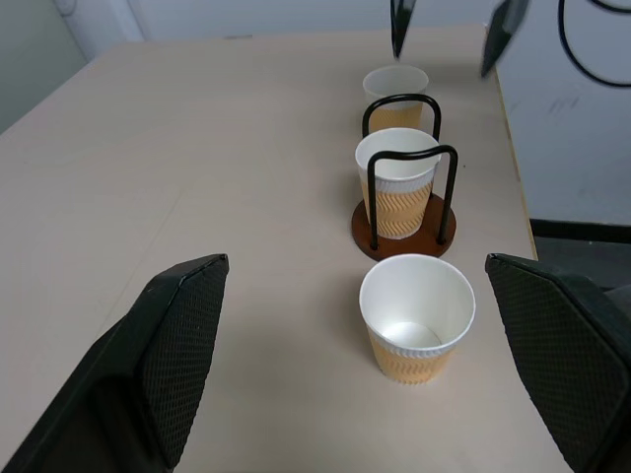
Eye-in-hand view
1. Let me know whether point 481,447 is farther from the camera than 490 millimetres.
No
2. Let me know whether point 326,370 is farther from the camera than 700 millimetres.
No
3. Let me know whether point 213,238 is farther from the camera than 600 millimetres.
No
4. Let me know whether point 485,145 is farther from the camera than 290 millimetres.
Yes
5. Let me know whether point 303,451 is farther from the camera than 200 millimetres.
Yes
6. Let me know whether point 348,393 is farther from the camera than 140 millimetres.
Yes
